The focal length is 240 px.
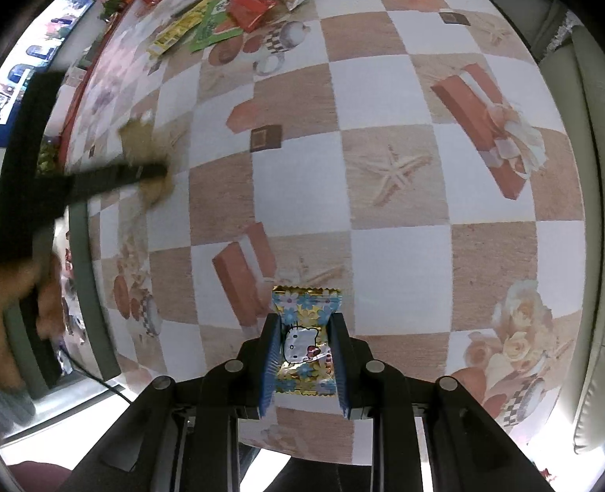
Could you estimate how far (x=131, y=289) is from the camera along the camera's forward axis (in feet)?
0.71

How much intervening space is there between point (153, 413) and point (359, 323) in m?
0.12

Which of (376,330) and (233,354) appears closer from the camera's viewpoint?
(376,330)

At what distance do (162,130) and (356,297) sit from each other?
23.9 cm

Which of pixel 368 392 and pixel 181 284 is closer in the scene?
pixel 368 392

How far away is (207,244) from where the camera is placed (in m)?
0.18

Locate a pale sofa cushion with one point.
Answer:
(600, 225)

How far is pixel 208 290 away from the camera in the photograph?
17.9cm

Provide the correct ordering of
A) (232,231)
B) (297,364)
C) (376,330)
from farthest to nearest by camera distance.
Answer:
(232,231) > (376,330) > (297,364)

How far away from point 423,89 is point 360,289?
0.476 ft

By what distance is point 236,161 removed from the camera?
0.17 meters

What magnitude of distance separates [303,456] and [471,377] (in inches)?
6.14

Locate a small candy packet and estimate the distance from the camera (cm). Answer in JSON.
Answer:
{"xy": [304, 335], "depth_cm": 11.0}

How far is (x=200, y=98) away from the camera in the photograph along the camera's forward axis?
0.18m

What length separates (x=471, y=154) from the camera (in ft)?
0.39

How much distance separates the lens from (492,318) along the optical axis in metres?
0.11

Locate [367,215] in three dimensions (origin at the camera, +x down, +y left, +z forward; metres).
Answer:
(-0.019, -0.039, 0.141)

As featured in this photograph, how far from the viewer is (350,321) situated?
0.475ft

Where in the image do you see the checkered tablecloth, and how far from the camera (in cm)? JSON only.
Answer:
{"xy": [401, 209], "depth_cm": 13.5}

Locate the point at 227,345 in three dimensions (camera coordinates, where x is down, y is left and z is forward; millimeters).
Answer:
(79, 61, 175)
